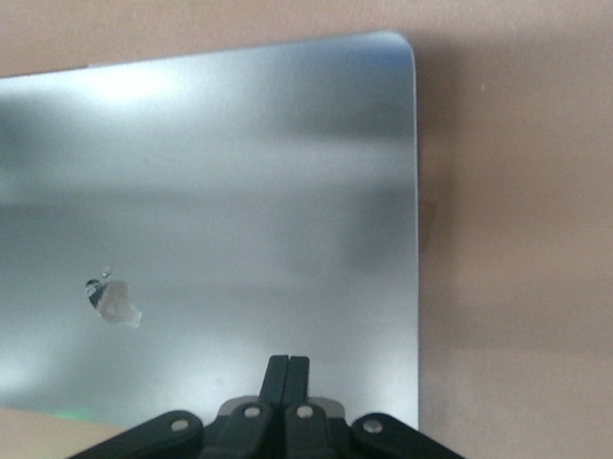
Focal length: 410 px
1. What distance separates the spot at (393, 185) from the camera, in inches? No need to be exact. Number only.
6
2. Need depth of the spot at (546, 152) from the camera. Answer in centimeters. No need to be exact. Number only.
14
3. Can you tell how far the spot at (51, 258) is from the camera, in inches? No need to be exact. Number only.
9
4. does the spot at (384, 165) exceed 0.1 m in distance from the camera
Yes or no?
Yes.
